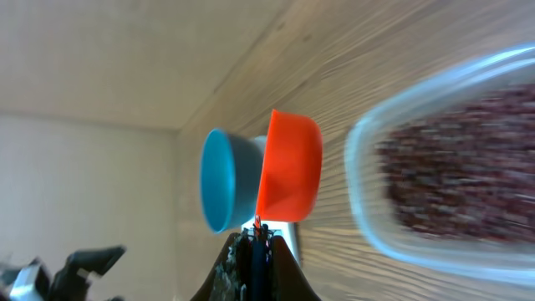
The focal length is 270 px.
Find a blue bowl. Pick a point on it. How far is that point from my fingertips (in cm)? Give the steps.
Where the fingertips would meet: at (264, 249), depth ≈ 9.5 cm
Blue bowl: at (240, 174), depth ≈ 37.5 cm
Ahead = object depth - fingertip depth = 37.5 - 9.5 = 28.0 cm
Right of the fingertips ≈ -3.4 cm
Down from the fingertips ≈ 0.0 cm
Distance = sqrt(ahead^2 + right^2 + down^2) = sqrt(28.0^2 + (-3.4)^2 + 0.0^2) = 28.2 cm
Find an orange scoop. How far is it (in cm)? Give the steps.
Position in the image: (292, 155)
Edges: (283, 221), (299, 116)
Size in pixels = sqrt((299 - 283)^2 + (221 - 116)^2) = 106 px
Real size ≈ 5.5 cm
Depth = focal length * real size / size in pixels = 270 * 5.5 / 106 = 14.0 cm
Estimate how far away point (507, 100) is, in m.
0.164
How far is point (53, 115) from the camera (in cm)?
94.0
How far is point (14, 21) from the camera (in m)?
0.485
